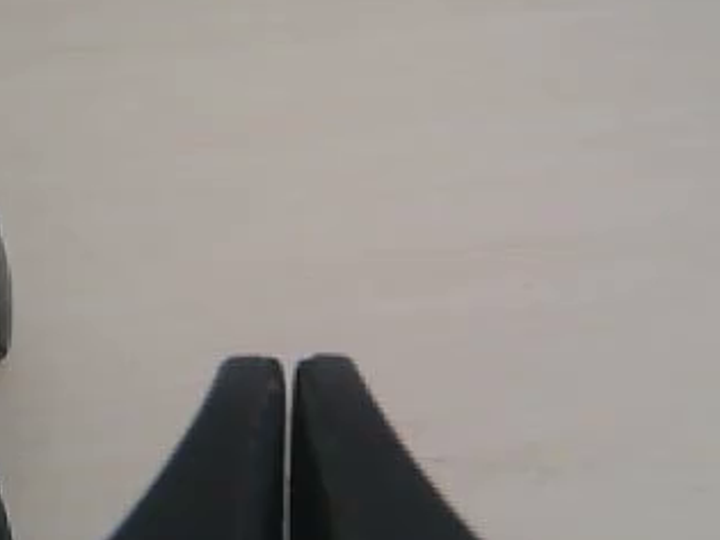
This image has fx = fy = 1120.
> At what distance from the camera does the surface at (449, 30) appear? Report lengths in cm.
It's about 53.2 centimetres away.
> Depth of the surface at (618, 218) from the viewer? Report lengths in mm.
424 millimetres, roughly.
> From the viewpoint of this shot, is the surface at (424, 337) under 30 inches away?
yes
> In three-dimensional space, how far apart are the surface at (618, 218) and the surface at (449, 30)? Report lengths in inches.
6.0 inches
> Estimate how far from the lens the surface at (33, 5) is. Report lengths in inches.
The camera is 22.2 inches from the surface at (33, 5).
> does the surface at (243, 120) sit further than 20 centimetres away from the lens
yes
